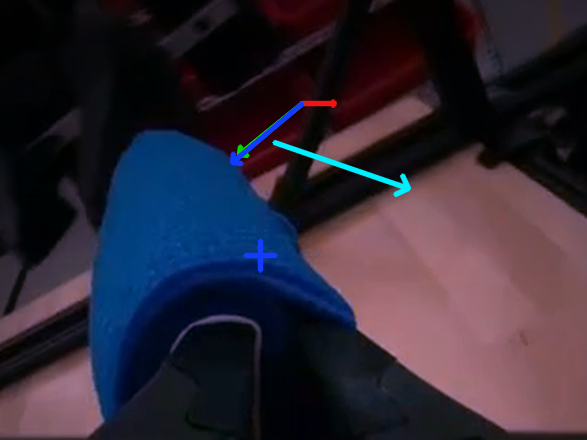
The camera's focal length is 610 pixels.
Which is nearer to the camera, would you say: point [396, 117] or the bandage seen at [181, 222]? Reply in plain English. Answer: That would be the bandage seen at [181, 222].
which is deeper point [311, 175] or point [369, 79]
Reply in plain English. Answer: Looks like point [369, 79].
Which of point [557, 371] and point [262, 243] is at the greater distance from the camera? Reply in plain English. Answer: Point [557, 371], it's more distant.
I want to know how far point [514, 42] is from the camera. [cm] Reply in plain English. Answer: I'd estimate 270.4 centimetres.
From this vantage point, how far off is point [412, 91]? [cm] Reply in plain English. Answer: Approximately 197.0 centimetres.
